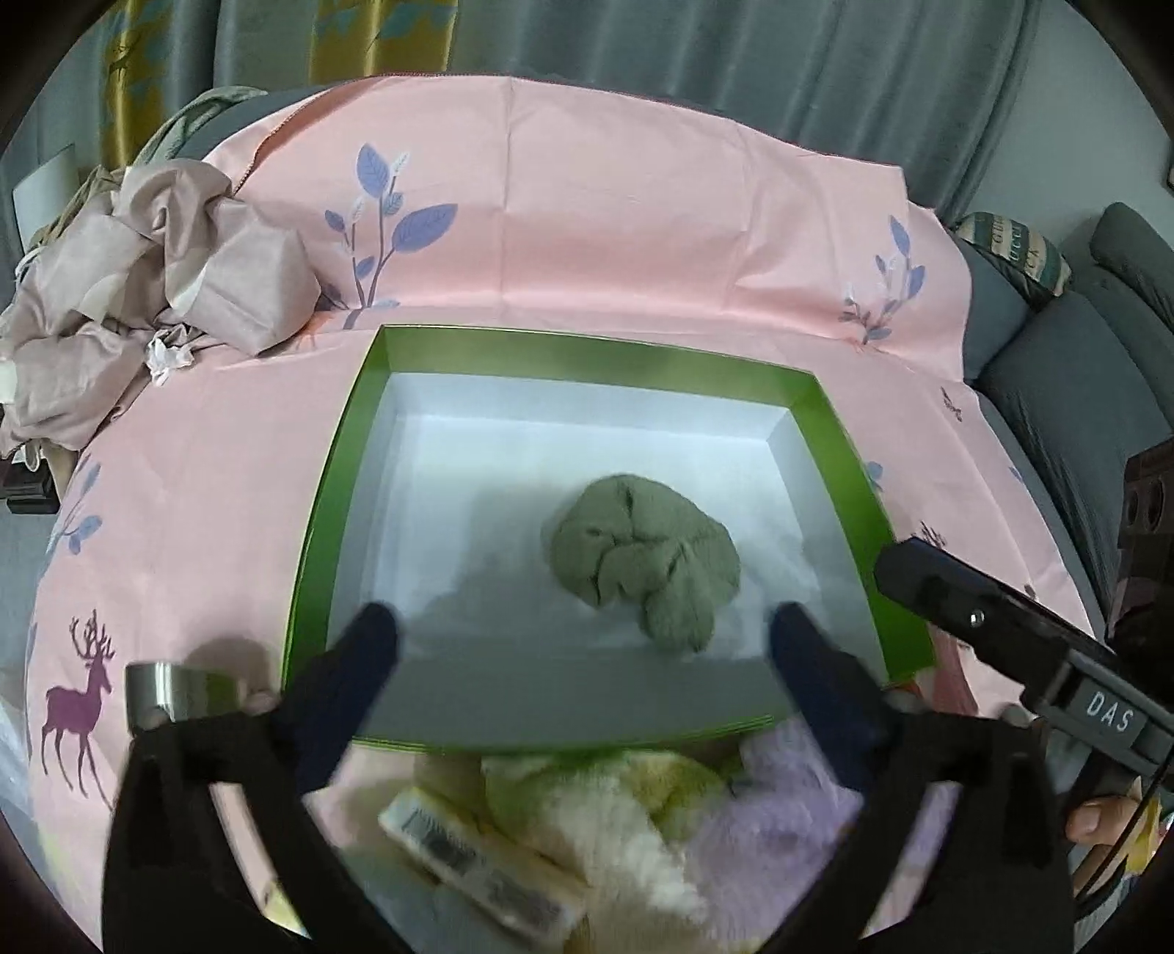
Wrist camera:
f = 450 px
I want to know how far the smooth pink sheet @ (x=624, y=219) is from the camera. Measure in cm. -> Roughly 36.7 centimetres.
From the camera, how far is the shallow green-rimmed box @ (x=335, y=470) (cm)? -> Estimated at 16.6 centimetres.
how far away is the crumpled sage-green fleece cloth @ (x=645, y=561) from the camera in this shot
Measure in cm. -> It's 20.8 centimetres away.
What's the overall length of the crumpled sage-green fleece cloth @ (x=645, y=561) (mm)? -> I'd guess 99 millimetres.
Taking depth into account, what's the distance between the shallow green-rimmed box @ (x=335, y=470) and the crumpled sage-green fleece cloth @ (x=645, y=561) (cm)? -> The distance is about 14.4 centimetres.
